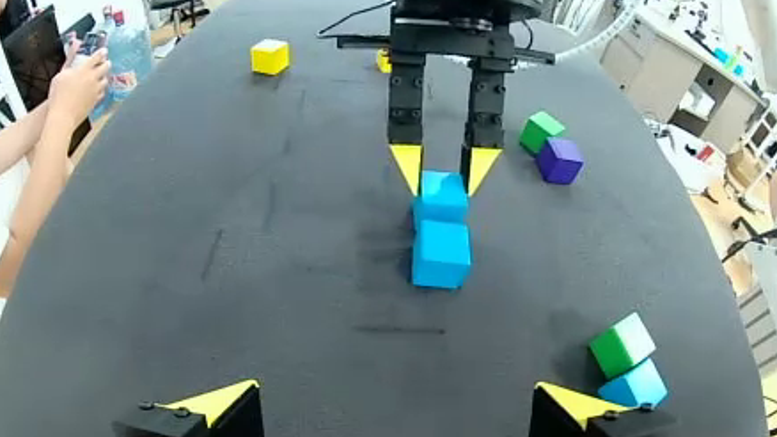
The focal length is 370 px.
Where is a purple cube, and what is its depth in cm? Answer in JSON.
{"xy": [561, 158], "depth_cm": 29.4}
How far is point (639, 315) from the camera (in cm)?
25.0
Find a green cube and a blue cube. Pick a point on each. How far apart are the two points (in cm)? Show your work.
Green cube: pixel (623, 345), depth ≈ 20.1 cm
Blue cube: pixel (442, 247), depth ≈ 22.3 cm
Offset across the image ≈ 13.2 cm
Depth offset = 22.3 − 20.1 = 2.2 cm
Distance = √(offset across the image² + depth offset²) = √(13.2² + 2.2²) = 13.4 cm
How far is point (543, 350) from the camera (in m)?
0.22
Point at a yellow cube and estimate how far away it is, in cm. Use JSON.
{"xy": [268, 55], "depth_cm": 34.3}
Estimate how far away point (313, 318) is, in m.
0.21
